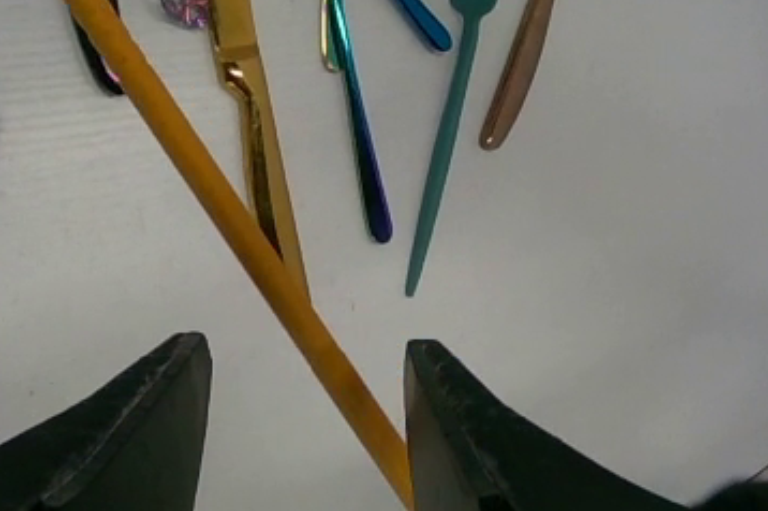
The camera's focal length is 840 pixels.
1. If a robot correctly reported which side of the gold knife at (234,52) the teal fork at (449,117) is on, what did it report, left or right?
right
2. Would 'it's to the left of the gold knife at (234,52)' be a correct hint for locating the teal fork at (449,117) in this photo?
no
